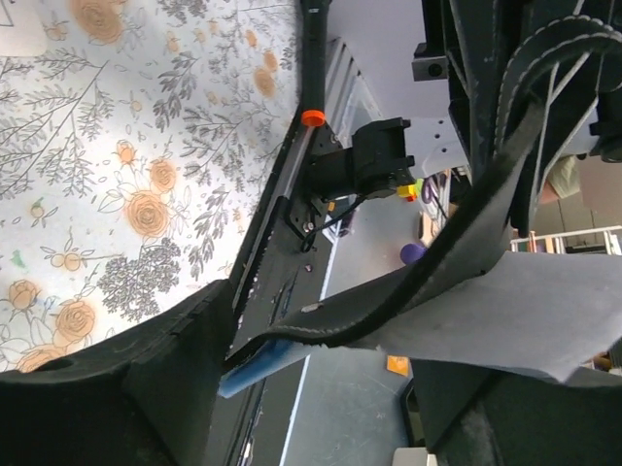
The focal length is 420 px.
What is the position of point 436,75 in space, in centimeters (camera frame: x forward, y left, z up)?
(17.9, -5.4, 6.8)

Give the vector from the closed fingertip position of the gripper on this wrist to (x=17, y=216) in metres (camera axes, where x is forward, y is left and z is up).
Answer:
(0.134, 0.199, 0.032)

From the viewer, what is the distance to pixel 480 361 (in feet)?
0.24

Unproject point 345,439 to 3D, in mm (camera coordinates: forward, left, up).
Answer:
(558, -47, -279)

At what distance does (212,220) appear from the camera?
1.408 feet

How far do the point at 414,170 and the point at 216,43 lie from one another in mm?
272

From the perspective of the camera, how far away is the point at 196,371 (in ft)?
0.36

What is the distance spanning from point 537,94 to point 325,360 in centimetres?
49.0

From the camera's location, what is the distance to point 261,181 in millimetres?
505

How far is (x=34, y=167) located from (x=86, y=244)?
64mm

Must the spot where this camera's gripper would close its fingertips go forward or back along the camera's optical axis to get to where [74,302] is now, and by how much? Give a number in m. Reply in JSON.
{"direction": "forward", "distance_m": 0.155}

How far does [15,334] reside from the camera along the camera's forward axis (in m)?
0.27

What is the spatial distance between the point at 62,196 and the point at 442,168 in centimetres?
38.9

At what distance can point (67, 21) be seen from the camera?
1.099 feet

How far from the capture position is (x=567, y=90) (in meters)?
0.14

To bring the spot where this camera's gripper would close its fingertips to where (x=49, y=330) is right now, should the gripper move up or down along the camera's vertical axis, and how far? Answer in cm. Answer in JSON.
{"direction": "down", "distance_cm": 4.7}

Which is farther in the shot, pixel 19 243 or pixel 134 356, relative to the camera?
pixel 19 243

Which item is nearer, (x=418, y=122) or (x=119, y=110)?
(x=119, y=110)

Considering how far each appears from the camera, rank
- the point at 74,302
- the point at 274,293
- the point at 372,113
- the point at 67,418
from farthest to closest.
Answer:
the point at 372,113 → the point at 274,293 → the point at 74,302 → the point at 67,418

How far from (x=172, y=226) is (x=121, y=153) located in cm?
7.6

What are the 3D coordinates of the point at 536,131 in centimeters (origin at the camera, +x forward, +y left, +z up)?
(9.8, -5.4, 2.4)

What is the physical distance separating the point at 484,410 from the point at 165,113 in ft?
1.30

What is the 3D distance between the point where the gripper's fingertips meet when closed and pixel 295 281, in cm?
37.6

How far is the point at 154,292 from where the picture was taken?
1.179 ft

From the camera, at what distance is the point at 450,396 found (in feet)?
0.31

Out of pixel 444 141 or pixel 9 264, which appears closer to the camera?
pixel 9 264

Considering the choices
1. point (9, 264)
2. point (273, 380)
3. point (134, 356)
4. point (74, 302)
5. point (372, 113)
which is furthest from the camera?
point (372, 113)
